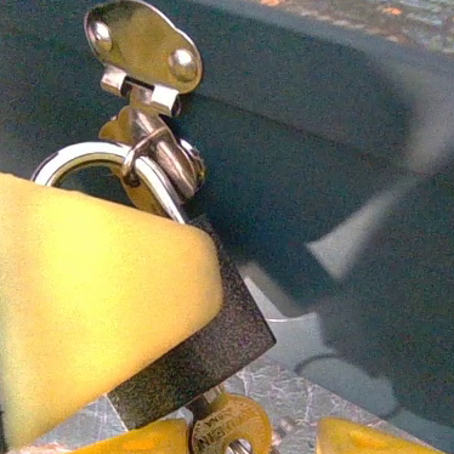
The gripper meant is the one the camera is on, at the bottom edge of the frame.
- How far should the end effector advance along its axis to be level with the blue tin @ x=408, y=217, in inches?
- 0.3 in.
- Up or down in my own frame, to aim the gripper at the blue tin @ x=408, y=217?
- Up.
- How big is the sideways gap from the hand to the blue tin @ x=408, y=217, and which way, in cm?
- Right 2.6 cm.
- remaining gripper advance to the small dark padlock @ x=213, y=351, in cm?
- 0.6 cm.
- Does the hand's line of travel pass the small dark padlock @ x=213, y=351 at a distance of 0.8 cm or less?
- No.
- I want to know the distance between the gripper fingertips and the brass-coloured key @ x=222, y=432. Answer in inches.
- 0.3 in.
